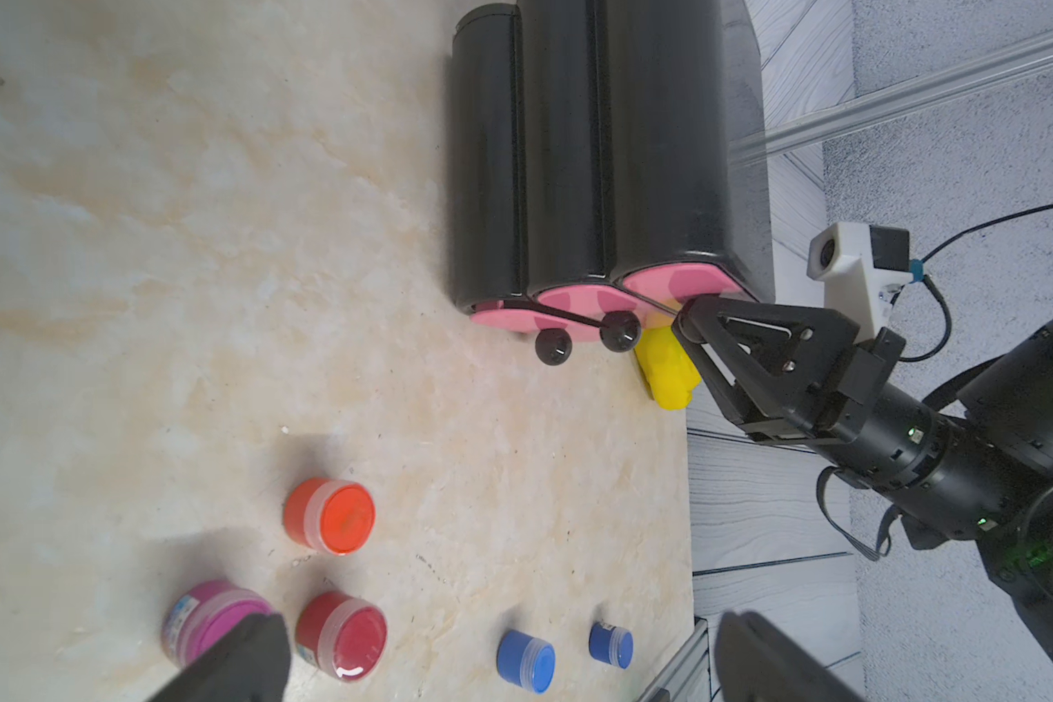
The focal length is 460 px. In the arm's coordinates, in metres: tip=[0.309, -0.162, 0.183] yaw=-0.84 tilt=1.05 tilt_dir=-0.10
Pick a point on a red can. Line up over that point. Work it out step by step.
Red can: pixel (341, 632)
Spot straight below the gripper: (178, 528)
Offset right in the image ≈ 0.061 m
Offset up in the image ≈ -0.050 m
Image right, in the arm's axes = (cos(yaw), sin(yaw)) = (cos(-0.84), sin(-0.84)) = (0.667, -0.745)
Image up, in the arm's axes = (-sin(yaw), cos(yaw)) = (0.745, 0.667)
Move = offset right × image right + offset up × image up = 0.061 × (0.667, -0.745) + (-0.050) × (0.745, 0.667) = (0.003, -0.079) m
New position = tip + move = (0.309, -0.162) + (0.003, -0.079) = (0.312, -0.241) m
Distance to move = √(0.003² + (-0.079)²) = 0.079 m
Lined up already (within 0.02 m)? 0.079 ≥ 0.02, so no
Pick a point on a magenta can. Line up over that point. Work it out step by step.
Magenta can: pixel (217, 603)
Spot straight below the gripper: (178, 528)
Offset right in the image ≈ 0.009 m
Offset up in the image ≈ -0.026 m
Image right, in the arm's axes = (cos(yaw), sin(yaw)) = (cos(-0.84), sin(-0.84)) = (0.667, -0.745)
Image up, in the arm's axes = (-sin(yaw), cos(yaw)) = (0.745, 0.667)
Move = offset right × image right + offset up × image up = 0.009 × (0.667, -0.745) + (-0.026) × (0.745, 0.667) = (-0.013, -0.024) m
New position = tip + move = (0.309, -0.162) + (-0.013, -0.024) = (0.296, -0.186) m
Distance to move = √((-0.013)² + (-0.024)²) = 0.027 m
Lined up already (within 0.02 m)? 0.027 ≥ 0.02, so no
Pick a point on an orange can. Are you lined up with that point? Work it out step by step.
Orange can: pixel (328, 508)
Spot straight below the gripper: (178, 528)
Offset right in the image ≈ 0.049 m
Offset up in the image ≈ 0.004 m
Image right, in the arm's axes = (cos(yaw), sin(yaw)) = (cos(-0.84), sin(-0.84)) = (0.667, -0.745)
Image up, in the arm's axes = (-sin(yaw), cos(yaw)) = (0.745, 0.667)
Move = offset right × image right + offset up × image up = 0.049 × (0.667, -0.745) + 0.004 × (0.745, 0.667) = (0.036, -0.034) m
New position = tip + move = (0.309, -0.162) + (0.036, -0.034) = (0.345, -0.196) m
Distance to move = √(0.036² + (-0.034)²) = 0.050 m
Lined up (within 0.02 m)? 0.050 ≥ 0.02, so no
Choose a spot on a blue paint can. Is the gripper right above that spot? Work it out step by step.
Blue paint can: pixel (525, 655)
Spot straight below the gripper: (178, 528)
Offset right in the image ≈ 0.228 m
Offset up in the image ≈ -0.114 m
Image right, in the arm's axes = (cos(yaw), sin(yaw)) = (cos(-0.84), sin(-0.84)) = (0.667, -0.745)
Image up, in the arm's axes = (-sin(yaw), cos(yaw)) = (0.745, 0.667)
Move = offset right × image right + offset up × image up = 0.228 × (0.667, -0.745) + (-0.114) × (0.745, 0.667) = (0.067, -0.246) m
New position = tip + move = (0.309, -0.162) + (0.067, -0.246) = (0.376, -0.408) m
Distance to move = √(0.067² + (-0.246)²) = 0.255 m
Lined up (within 0.02 m)? 0.255 ≥ 0.02, so no
